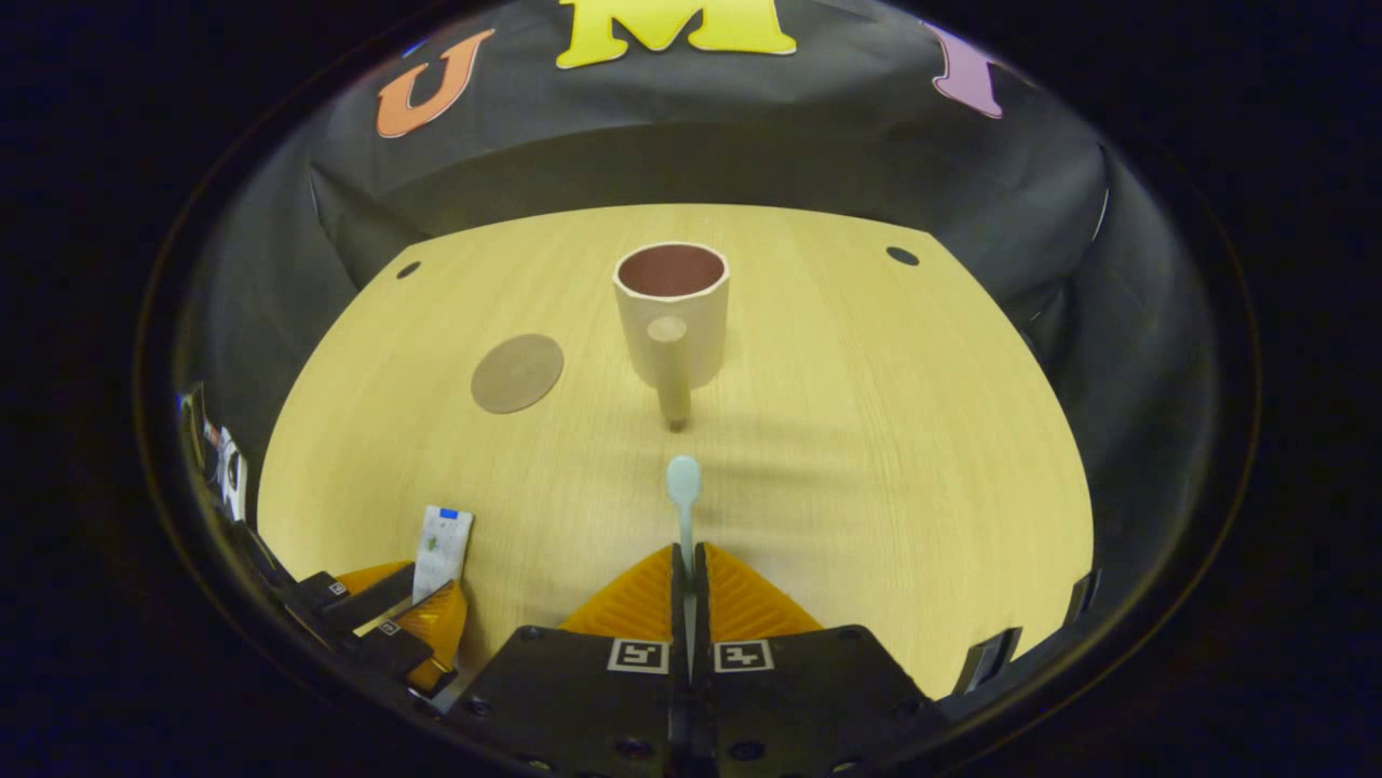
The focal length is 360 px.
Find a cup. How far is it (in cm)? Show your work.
Pixel: (669, 273)
Opposite edges: (621, 315), (726, 315)
Size in the image = 726 − 621 = 105 px
True size ≈ 6.8 cm
Distance from the camera = focal length × true size / size in the image = 360 × 6.8 / 105 = 23.3 cm
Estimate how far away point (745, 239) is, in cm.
41.5
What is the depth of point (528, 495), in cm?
22.5
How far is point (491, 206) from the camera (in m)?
0.474
